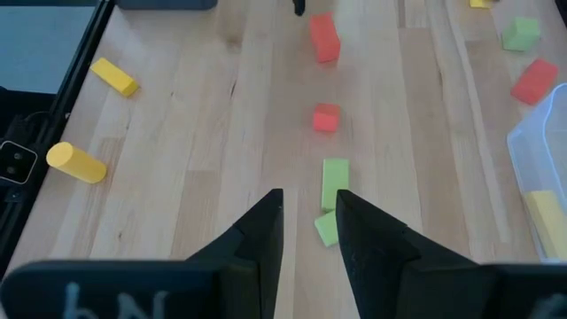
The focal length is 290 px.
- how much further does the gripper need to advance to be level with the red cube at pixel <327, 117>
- 25.9 centimeters
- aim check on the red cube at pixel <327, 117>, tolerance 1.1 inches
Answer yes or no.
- no
